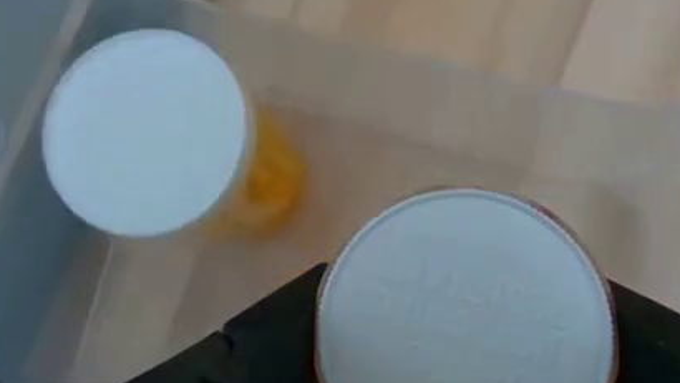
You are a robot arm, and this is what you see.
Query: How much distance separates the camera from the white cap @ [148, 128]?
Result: about 0.113 m
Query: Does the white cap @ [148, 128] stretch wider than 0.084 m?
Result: no
